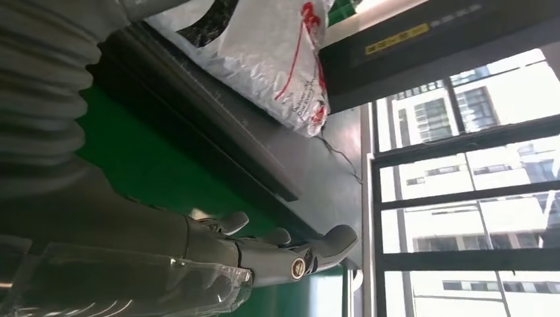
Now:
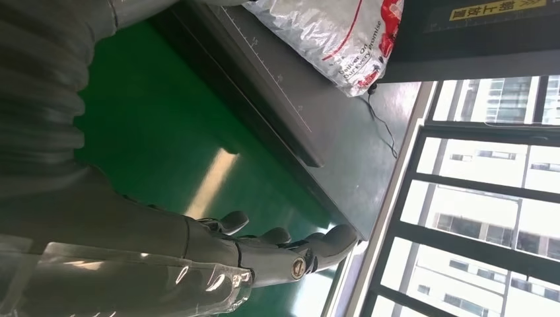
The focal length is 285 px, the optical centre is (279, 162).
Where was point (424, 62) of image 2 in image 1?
[358, 88]
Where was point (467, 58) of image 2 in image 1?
[390, 76]
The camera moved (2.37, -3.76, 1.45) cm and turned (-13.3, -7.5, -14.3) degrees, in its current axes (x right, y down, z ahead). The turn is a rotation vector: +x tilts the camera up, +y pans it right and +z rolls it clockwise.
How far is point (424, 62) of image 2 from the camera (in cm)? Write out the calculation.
In image 1: (358, 88)
Lens distortion: small
With the camera's turn undone = (358, 88) rotated by (13.3, 7.5, 14.3) degrees = (436, 37)
Disparity in y = 37 - 62 = -25 px
Pixels from centre = 37 - 162 = -125 px
Depth = (focal length * move down - pixels from centre * move ahead) / disparity = (285 * (-3.76) - (-125) * 1.45) / (-25) = (-1071.6 - (-181.25)) / (-25) = -890.35 / (-25) = 35.6 cm
